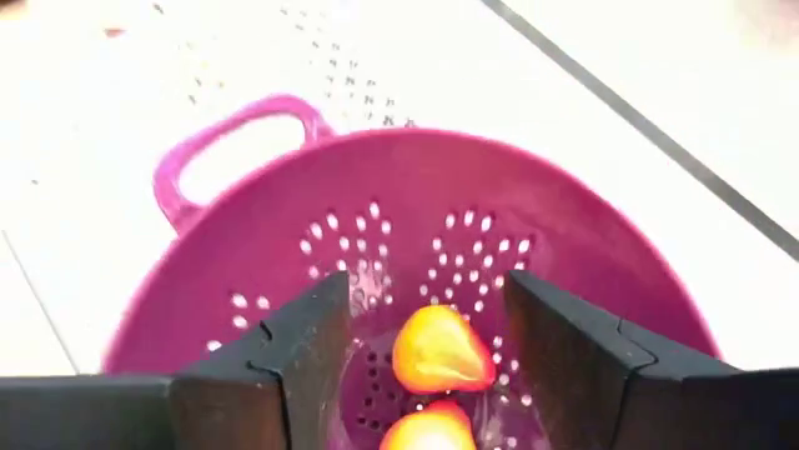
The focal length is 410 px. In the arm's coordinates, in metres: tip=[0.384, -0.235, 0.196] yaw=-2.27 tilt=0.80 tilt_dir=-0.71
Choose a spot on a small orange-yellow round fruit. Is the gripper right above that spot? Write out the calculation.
Small orange-yellow round fruit: pixel (442, 361)
Going straight down, the gripper lands at: (426, 324)
Error right in the image ≈ 0.005 m
Error up in the image ≈ -0.013 m
Image right, in the arm's axes = (cos(yaw), sin(yaw)) = (cos(-2.27), sin(-2.27)) = (-0.644, -0.765)
Image up, in the arm's axes = (-sin(yaw), cos(yaw)) = (0.765, -0.644)
Move = error right × image right + error up × image up = 0.005 × (-0.644, -0.765) + (-0.013) × (0.765, -0.644) = (-0.013, 0.005) m
Target = tip + move = (0.384, -0.235) + (-0.013, 0.005) = (0.371, -0.230) m
Distance to move = √((-0.013)² + 0.005²) = 0.014 m
Lined up (within 0.02 m)? 0.014 < 0.02, so yes
